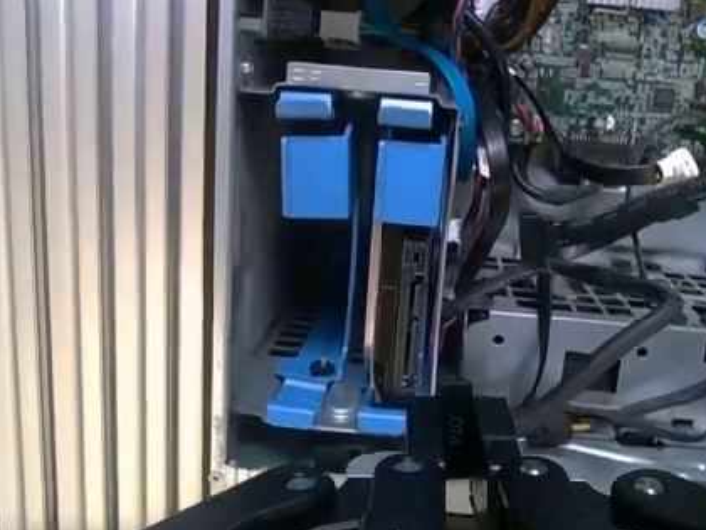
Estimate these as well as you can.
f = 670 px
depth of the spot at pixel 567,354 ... 11 inches
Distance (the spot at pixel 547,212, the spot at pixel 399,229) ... 6 inches
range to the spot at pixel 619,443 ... 10 inches
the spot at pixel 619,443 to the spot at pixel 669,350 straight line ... 2 inches
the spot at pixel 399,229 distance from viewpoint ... 9 inches
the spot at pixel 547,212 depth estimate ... 14 inches
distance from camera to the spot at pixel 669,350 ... 11 inches
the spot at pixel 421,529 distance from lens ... 4 inches
